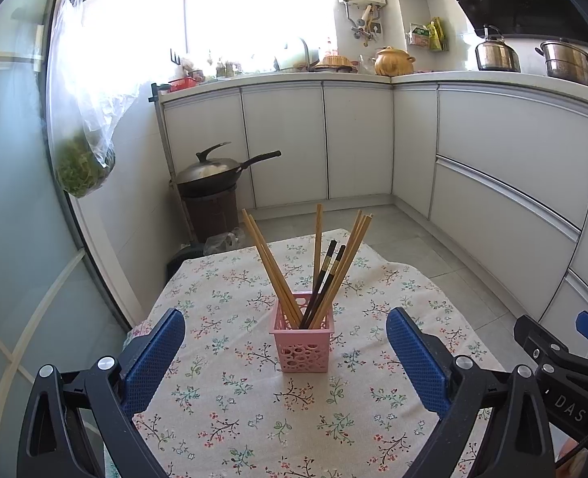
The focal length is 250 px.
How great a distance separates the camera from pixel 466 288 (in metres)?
0.780

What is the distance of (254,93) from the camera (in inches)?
41.31

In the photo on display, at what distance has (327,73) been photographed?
1039mm

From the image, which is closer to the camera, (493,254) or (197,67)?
(493,254)

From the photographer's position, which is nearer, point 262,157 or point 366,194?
point 262,157

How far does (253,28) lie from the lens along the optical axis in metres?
1.300

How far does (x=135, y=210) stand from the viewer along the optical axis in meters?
0.737

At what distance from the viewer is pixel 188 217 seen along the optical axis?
1.075m

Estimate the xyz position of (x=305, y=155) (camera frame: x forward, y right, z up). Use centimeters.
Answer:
(124.7, 6.2, 43.1)

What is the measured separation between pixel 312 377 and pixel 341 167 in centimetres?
117.2

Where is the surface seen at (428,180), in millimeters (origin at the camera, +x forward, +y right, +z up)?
(1036, 636, 279)

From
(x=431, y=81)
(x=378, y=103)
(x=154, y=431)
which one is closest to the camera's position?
(x=154, y=431)

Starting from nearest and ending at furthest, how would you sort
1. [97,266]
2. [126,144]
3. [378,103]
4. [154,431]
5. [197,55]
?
1. [154,431]
2. [97,266]
3. [126,144]
4. [378,103]
5. [197,55]

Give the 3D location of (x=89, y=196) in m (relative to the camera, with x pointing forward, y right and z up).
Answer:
(0.348, -0.385, 0.083)

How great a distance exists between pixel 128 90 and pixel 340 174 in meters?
1.179

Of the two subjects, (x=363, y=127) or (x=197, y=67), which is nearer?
(x=363, y=127)

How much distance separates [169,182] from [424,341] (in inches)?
48.96

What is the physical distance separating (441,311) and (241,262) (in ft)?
1.466

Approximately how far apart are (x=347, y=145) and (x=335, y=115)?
0.174 metres

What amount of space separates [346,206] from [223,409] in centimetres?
130.1

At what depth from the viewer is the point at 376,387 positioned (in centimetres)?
29.2

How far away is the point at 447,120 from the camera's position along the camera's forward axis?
789 millimetres

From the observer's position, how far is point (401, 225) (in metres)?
1.248
